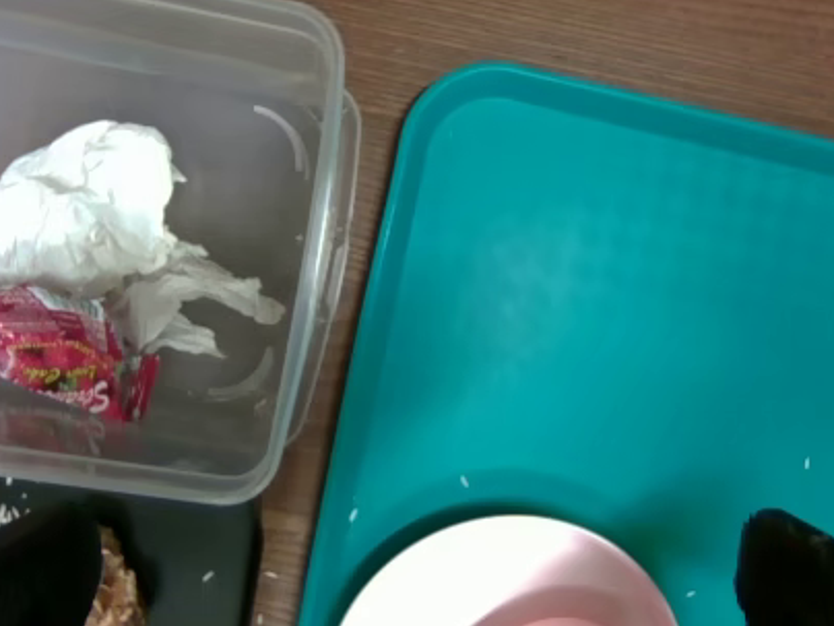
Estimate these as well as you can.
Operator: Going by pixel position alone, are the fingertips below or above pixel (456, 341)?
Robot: below
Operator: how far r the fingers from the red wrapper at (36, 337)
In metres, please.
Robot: 0.252 metres
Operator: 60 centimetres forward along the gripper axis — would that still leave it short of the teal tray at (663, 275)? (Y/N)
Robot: N
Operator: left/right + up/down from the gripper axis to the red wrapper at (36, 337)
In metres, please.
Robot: left 0.164 metres, down 0.069 metres
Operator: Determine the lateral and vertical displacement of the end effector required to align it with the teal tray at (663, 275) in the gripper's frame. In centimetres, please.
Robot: right 13.0 centimetres, down 7.5 centimetres
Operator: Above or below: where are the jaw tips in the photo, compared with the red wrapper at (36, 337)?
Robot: below
